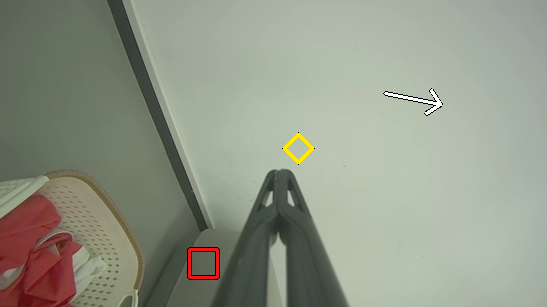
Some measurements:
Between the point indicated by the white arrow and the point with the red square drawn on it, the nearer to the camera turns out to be the point indicated by the white arrow.
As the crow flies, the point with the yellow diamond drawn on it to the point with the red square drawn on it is 47.3 cm.
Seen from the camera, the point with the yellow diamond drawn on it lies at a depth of 69.6 cm.
